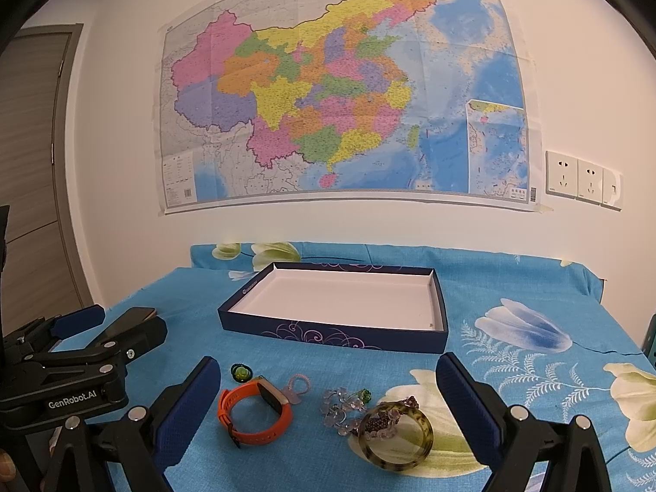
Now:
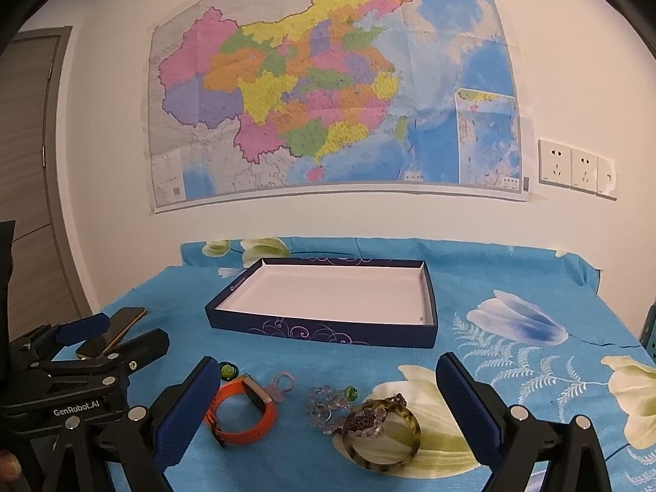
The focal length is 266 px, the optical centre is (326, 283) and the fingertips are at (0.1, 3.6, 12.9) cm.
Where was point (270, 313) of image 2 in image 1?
[284, 317]
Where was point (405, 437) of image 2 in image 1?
[418, 438]
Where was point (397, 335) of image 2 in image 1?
[408, 341]
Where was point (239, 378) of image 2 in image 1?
[254, 380]
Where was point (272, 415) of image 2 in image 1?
[288, 416]
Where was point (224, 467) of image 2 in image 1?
[239, 467]
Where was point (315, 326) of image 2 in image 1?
[329, 330]
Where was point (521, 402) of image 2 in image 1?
[525, 404]
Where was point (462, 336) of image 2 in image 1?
[471, 342]
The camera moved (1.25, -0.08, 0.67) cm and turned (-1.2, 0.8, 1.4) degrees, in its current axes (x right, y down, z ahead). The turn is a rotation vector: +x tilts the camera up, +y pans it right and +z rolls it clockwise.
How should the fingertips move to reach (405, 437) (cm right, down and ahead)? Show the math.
Same point in image 1: (418, 438)
Lens distortion: too large to triangulate
Estimated depth ≈ 18.0 cm
Right of the camera ≈ 6.3 cm
Down from the camera ≈ 12.2 cm
Offset = (right, down, depth) − fingertips = (6.3, 12.2, 18.0) − (0.1, 3.6, 12.9) = (6.2, 8.6, 5.1) cm
Between the fingers? no
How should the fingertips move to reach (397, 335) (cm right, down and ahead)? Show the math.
Same point in image 1: (408, 341)
Lens distortion: small
With the camera's turn undone = (408, 341) rotated by (1.2, -0.8, -1.4) degrees = (405, 333)
Disparity in x = 405 − 397 = 8 px, too small to triangulate
Estimated depth ≈ 27.7 cm
Right of the camera ≈ 7.7 cm
Down from the camera ≈ 5.6 cm
Offset = (right, down, depth) − fingertips = (7.7, 5.6, 27.7) − (0.1, 3.6, 12.9) = (7.6, 2.0, 14.8) cm
Between the fingers? no
